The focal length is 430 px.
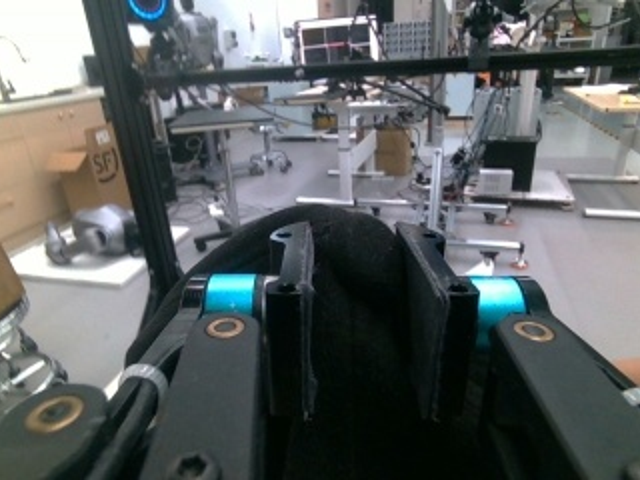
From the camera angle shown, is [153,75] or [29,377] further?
[29,377]

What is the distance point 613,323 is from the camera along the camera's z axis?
1.713 meters

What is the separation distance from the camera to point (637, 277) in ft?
6.617

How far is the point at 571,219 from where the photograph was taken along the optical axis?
8.823 ft

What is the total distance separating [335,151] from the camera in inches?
187.66

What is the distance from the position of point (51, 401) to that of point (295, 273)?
44 mm

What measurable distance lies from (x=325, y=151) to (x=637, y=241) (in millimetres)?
3110

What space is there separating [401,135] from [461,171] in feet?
2.072

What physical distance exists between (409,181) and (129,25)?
262.0 cm

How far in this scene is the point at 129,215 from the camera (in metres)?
2.426

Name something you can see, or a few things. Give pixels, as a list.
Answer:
- black cloth (353, 261)

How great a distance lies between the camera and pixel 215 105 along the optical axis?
2479mm

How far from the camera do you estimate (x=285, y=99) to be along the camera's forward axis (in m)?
2.481

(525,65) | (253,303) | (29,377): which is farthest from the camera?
(29,377)

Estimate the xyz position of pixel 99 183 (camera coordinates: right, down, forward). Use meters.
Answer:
(-1.413, -0.364, 2.720)

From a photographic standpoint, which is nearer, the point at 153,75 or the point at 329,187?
the point at 153,75

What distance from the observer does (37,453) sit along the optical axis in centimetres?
4.8

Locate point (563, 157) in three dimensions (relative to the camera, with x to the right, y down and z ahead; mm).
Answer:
(2180, -746, 3918)
